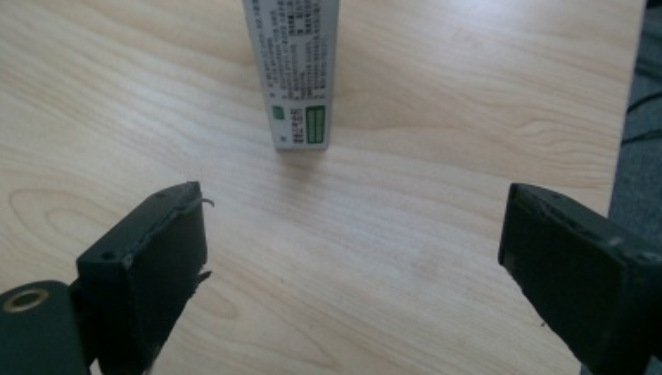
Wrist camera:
Input: Determine the distance from the point at x=389, y=175 to the point at x=526, y=310. Use centimeters.
Output: Estimated: 8.9 cm.
Input: Quick one: the point at x=389, y=175 or the point at x=102, y=277, which is farther out from the camera?
Output: The point at x=389, y=175 is the more distant one.
Input: Estimate how far from the lens the point at x=526, y=310 is. Use centimeters.
Output: It's 17.5 cm away.
Input: the depth at the point at x=557, y=343? Use centimeters.
Output: I'd say 17.1 cm.
Input: Let me check the distance from the point at x=417, y=88 to the point at x=102, y=277. Use centimeters.
Output: Close to 18.7 cm.
Input: Is distance camera to the point at x=363, y=173 smaller than 37 cm? (Y/N)
Output: Y
Input: How far into the scene is the point at x=417, y=88, counting from the camera? Use centimeters.
Output: Approximately 21.1 cm.
Input: How far away from the viewer does the point at x=645, y=286 sit? Use centimeters.
Output: Depth: 6.1 cm.
